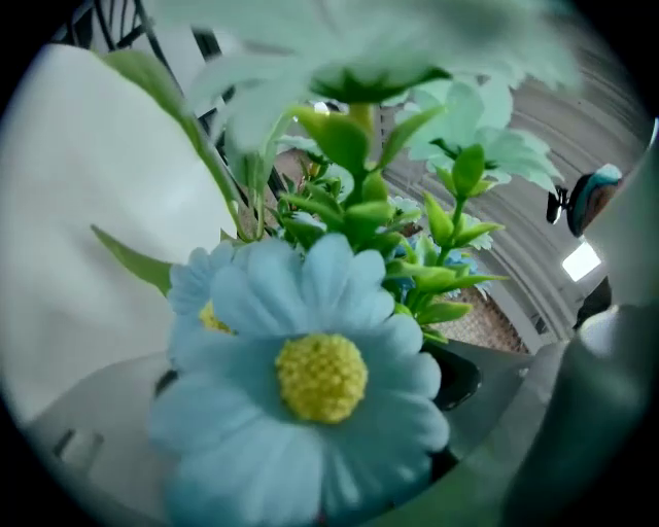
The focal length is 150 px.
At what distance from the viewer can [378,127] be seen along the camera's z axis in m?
2.134

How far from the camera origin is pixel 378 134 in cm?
224.1

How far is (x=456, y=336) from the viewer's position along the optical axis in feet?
3.850

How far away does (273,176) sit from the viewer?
771mm
